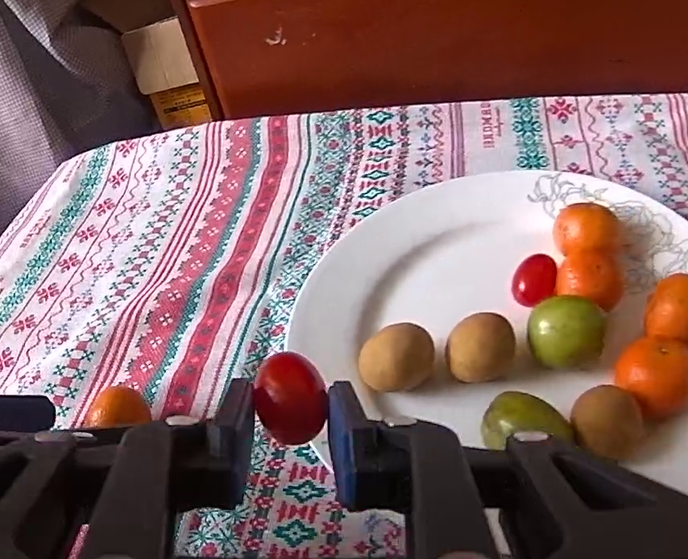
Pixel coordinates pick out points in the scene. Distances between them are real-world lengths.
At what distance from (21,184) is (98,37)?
0.601 ft

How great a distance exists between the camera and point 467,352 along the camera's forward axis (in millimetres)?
227

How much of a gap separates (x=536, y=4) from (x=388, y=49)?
0.103 meters

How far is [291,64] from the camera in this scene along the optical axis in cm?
40.0

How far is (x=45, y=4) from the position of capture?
49.0cm

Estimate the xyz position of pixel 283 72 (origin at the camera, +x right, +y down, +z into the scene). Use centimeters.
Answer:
(-4.1, -14.6, 40.5)

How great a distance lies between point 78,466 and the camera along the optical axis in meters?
0.084

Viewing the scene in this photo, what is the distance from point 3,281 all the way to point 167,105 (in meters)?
0.312

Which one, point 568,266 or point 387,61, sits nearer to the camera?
point 568,266

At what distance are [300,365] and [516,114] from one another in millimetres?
278

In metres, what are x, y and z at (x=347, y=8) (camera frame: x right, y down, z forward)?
(0.005, -0.175, 0.362)

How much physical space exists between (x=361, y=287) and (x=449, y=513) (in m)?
0.213

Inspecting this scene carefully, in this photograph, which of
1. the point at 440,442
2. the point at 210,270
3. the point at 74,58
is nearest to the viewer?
the point at 440,442

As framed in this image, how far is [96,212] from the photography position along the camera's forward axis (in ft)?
1.321

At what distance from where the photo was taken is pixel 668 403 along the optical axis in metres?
0.193

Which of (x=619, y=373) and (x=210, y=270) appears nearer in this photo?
(x=619, y=373)

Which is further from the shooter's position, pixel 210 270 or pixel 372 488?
pixel 210 270

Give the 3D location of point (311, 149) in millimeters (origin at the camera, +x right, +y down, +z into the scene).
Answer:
(-21, -86, 393)

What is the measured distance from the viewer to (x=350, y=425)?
110mm

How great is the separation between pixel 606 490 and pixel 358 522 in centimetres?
14.4

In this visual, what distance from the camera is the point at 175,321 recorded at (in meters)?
0.303

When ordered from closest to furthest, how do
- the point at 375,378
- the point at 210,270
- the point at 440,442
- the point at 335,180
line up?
the point at 440,442 < the point at 375,378 < the point at 210,270 < the point at 335,180

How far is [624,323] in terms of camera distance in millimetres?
243
